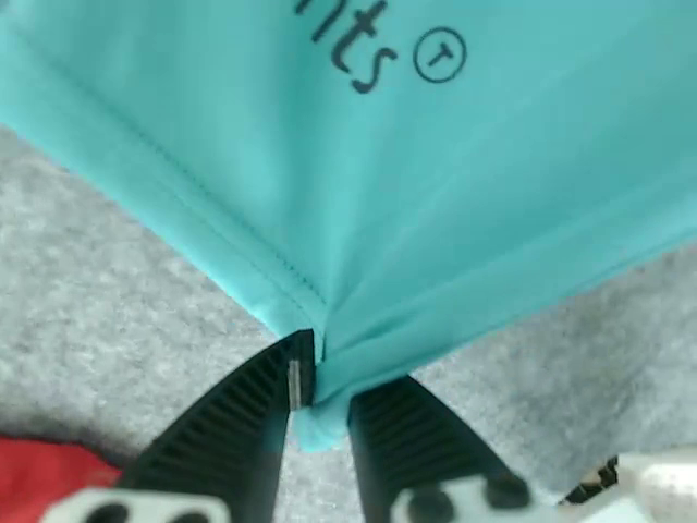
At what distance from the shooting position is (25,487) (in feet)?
0.50

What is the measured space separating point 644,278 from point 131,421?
19.2 centimetres

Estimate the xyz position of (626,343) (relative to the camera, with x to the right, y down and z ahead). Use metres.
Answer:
(0.111, 0.032, 0.197)

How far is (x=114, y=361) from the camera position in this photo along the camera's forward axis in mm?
160

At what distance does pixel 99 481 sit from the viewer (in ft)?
0.55

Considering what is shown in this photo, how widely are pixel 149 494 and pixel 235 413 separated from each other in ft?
0.08

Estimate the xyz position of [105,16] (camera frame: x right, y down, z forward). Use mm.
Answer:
(-52, -53, 107)

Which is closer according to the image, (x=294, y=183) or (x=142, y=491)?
(x=142, y=491)

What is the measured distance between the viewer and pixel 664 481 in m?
0.22

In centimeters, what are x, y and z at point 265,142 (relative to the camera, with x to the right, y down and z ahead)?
(-2.1, -3.1, 12.4)

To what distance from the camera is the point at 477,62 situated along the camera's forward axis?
123 mm

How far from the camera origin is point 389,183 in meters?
0.13

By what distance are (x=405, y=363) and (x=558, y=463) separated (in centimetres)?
14.8

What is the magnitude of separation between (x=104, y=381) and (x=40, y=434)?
0.03 metres

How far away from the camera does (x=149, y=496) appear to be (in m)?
0.08

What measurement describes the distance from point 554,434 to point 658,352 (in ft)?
0.18

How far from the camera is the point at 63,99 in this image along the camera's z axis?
0.370ft

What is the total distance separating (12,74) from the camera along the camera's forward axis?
108 mm

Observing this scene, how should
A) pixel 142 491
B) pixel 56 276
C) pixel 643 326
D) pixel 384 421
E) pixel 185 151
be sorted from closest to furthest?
pixel 142 491
pixel 384 421
pixel 185 151
pixel 56 276
pixel 643 326

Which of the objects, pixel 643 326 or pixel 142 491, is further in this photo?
pixel 643 326

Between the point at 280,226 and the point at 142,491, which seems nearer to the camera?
the point at 142,491

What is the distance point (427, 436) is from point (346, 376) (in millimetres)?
27

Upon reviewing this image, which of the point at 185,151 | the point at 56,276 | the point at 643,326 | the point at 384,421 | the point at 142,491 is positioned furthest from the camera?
the point at 643,326
